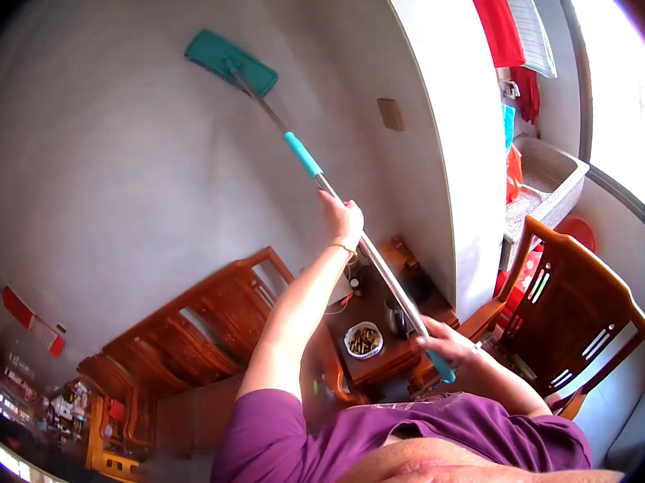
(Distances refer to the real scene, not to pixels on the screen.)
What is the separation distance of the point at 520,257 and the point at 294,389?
0.771 m

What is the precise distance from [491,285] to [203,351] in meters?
1.496

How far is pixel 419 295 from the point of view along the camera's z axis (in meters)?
1.094

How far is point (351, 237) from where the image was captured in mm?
438

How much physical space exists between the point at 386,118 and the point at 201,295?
38.38 inches

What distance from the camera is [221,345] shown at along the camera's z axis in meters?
1.180

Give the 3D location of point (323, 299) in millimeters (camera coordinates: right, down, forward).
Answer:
(1, 96, 405)

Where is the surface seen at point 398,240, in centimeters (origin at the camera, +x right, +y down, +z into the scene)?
(37.8, -0.6, 119.8)

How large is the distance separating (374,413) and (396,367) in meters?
0.774

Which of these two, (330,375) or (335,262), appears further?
(330,375)

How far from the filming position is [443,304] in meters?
0.989

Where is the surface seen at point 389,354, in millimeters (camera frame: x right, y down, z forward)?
(285, 472, 948)

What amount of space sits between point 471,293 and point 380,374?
514 millimetres

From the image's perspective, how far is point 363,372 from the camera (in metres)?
0.966

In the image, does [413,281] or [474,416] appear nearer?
[474,416]

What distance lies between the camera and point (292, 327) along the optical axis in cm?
35.0

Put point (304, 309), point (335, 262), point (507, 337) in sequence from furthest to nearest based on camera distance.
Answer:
point (507, 337)
point (335, 262)
point (304, 309)

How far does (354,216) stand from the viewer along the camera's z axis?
453 mm

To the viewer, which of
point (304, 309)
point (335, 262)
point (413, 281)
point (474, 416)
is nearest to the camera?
point (474, 416)

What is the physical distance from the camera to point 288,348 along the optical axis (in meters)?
0.336

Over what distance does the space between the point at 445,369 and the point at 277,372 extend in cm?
34.1

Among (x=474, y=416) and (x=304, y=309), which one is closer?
(x=474, y=416)

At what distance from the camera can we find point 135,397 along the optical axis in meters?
1.094
